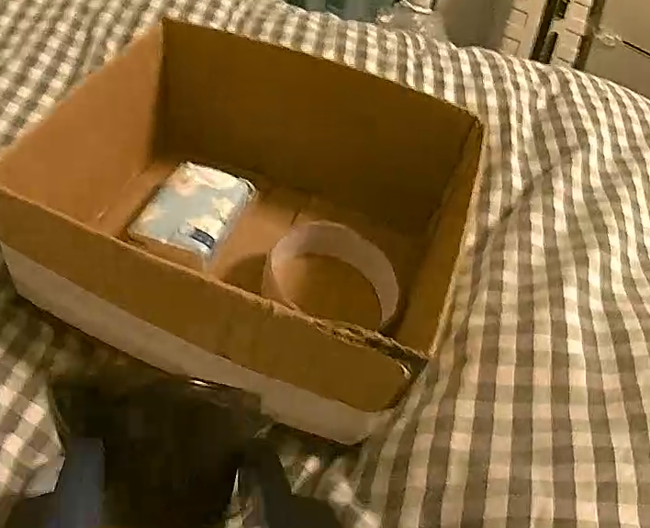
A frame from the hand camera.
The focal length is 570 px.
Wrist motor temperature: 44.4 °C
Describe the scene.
An open cardboard box sits on a checkered cloth that looks like bedding. Inside it are a small pale blue and white packet and a pale ring that looks like a roll of tape. Dark parts that look like the gripper are at the bottom left, and some blurry items are in the background.
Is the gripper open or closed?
Hard to tell; it looks open.
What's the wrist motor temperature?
The wrist motor temperature is 44.4 °C.
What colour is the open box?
The open box is brown, with a white band along the outside.
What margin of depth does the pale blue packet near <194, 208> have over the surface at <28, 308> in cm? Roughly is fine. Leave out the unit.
5
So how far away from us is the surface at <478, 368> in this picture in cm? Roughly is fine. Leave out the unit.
28
